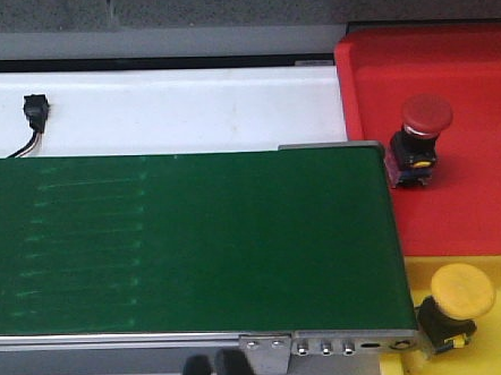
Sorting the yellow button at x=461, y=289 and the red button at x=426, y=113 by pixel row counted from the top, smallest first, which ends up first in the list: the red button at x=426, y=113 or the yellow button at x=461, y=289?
the red button

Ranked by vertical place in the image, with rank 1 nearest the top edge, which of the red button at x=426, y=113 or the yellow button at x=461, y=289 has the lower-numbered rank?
the red button

